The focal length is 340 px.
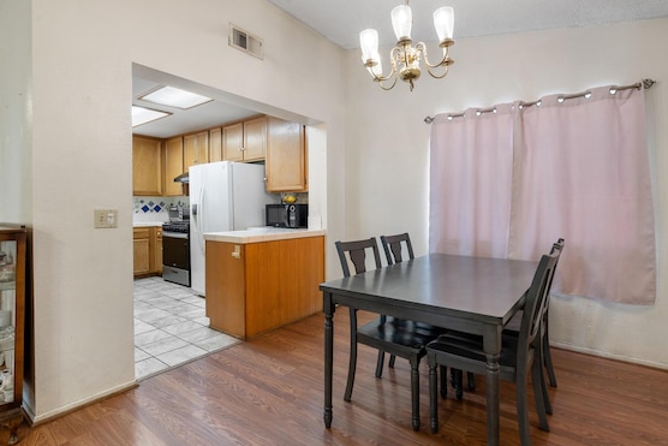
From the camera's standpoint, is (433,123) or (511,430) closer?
(511,430)

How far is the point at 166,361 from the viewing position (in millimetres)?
2562

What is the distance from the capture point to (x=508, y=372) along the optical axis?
4.77 feet

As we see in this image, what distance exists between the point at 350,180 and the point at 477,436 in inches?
106

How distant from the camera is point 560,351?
8.54ft

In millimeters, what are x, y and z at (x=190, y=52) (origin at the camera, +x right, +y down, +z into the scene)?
(-949, -1136, 2356)

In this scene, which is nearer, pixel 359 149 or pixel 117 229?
pixel 117 229

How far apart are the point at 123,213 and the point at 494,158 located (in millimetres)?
2760

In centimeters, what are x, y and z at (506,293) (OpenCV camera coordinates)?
(80, 33, 153)

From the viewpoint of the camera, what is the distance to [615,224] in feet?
7.78

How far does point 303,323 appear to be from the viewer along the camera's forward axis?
334 centimetres

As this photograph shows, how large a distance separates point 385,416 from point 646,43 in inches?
121

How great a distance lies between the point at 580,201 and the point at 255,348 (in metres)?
2.78

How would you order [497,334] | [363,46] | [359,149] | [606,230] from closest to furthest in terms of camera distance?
[497,334] → [363,46] → [606,230] → [359,149]

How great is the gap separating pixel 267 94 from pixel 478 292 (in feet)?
7.50

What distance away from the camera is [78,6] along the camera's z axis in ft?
6.32

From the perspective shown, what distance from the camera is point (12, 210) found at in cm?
208

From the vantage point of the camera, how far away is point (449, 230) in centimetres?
307

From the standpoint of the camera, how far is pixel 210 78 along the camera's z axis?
97.1 inches

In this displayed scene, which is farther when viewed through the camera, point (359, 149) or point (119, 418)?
point (359, 149)

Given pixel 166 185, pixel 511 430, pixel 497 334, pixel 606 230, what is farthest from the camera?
pixel 166 185

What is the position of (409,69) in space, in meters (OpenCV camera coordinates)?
(0.41, -0.83, 1.84)

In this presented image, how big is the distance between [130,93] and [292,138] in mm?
2060
